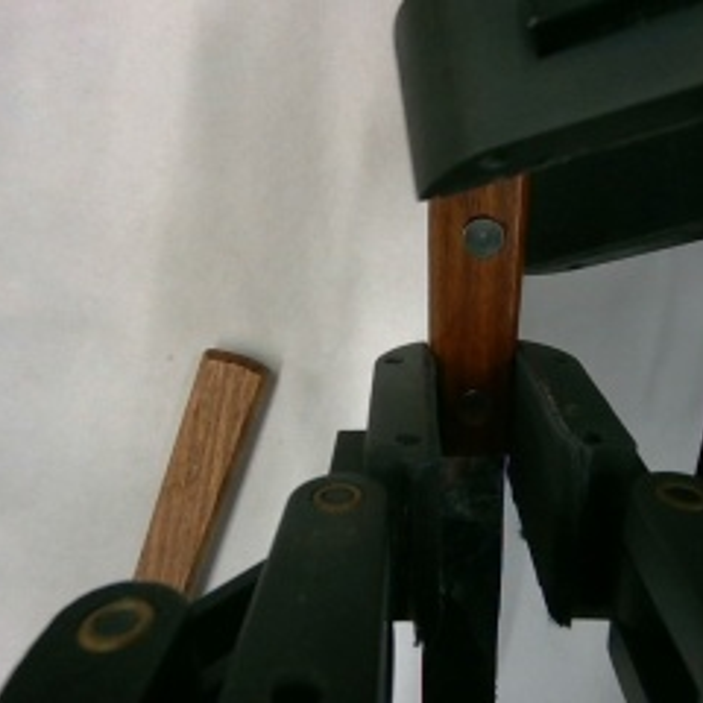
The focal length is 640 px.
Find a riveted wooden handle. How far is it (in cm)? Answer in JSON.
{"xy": [229, 379], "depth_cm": 15.0}
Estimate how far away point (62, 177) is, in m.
0.152
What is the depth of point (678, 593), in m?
0.048
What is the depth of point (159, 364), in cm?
15.8
